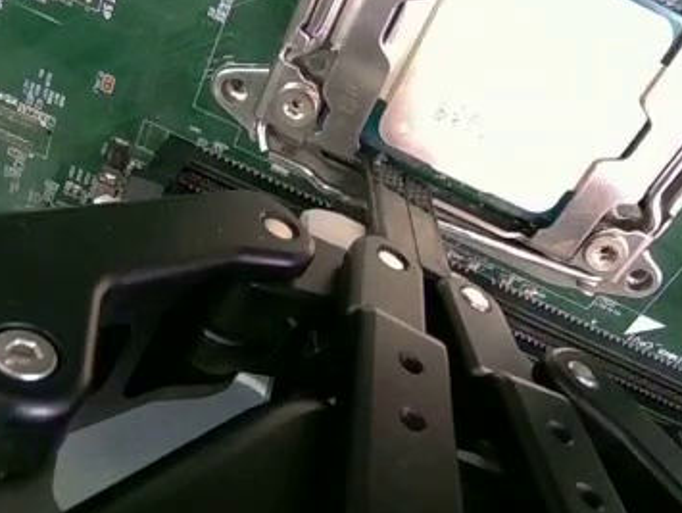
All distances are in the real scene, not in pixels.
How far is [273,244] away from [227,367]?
0.76 inches

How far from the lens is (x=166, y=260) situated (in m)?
0.093

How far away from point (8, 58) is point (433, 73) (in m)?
0.088

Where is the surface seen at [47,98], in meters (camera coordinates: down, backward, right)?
(-0.034, -0.160, -0.062)

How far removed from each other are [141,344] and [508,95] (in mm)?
80

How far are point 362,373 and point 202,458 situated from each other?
0.070ft

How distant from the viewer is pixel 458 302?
0.121 meters

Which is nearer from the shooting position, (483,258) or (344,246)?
(344,246)

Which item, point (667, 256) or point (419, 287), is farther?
point (667, 256)

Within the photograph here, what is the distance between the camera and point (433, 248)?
133 mm

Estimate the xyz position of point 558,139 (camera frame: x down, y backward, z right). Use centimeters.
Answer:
(-2.2, -14.2, 4.0)

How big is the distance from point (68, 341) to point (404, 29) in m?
0.086

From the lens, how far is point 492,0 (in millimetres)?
128

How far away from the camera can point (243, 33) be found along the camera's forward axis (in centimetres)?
14.6

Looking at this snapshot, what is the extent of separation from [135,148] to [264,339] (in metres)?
0.071

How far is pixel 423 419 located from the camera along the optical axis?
3.30 inches

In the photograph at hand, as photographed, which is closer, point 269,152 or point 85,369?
point 85,369

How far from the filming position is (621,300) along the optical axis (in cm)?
16.8

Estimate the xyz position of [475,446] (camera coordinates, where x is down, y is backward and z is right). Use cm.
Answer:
(2.5, -9.9, 1.7)

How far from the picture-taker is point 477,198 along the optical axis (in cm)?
15.7

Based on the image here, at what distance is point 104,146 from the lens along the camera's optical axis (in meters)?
0.164

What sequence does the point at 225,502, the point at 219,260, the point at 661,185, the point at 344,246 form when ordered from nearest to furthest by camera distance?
the point at 225,502
the point at 219,260
the point at 344,246
the point at 661,185

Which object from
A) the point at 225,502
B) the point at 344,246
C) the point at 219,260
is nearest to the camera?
the point at 225,502
